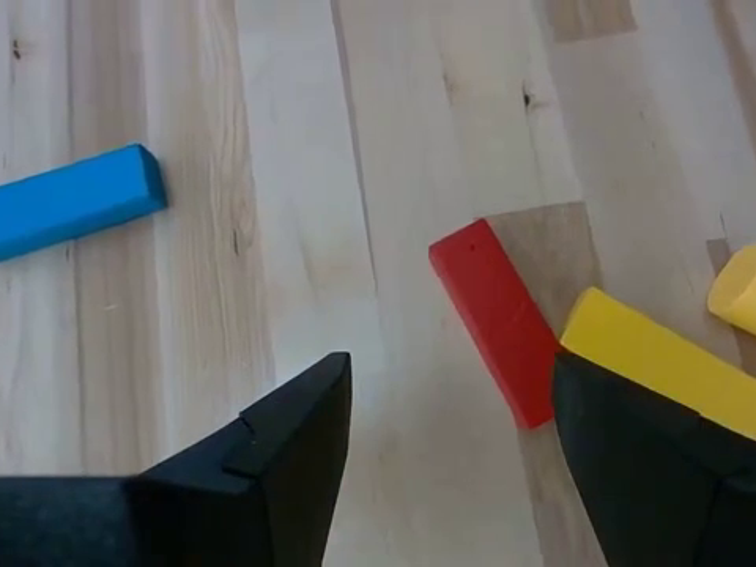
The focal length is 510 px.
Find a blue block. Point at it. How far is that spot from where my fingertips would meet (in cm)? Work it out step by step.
Where the fingertips would meet: pixel (455, 377), depth ≈ 11.0 cm
Blue block: pixel (57, 200), depth ≈ 19.9 cm
Forward = object depth - fingertip depth = 19.9 - 11.0 = 8.9 cm
Right of the fingertips ≈ -14.8 cm
Down from the fingertips ≈ -5.3 cm
Straight-line distance = √(forward² + right² + down²) = √(8.9² + (-14.8)² + (-5.3)²) = 18.1 cm
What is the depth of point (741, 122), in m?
0.213
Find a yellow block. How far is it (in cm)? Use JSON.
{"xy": [668, 366], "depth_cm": 17.8}
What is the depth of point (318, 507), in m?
0.080
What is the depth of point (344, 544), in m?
0.183
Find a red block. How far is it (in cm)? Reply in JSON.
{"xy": [493, 322], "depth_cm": 18.4}
